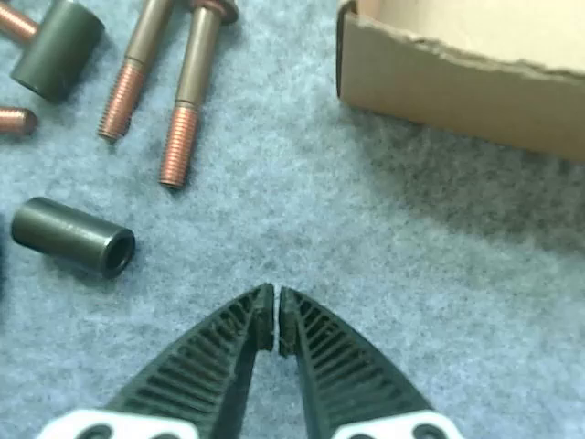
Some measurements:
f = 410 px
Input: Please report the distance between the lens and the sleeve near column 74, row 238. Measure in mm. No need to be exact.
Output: About 130 millimetres.
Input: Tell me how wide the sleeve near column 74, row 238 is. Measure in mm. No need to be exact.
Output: Roughly 15 millimetres.
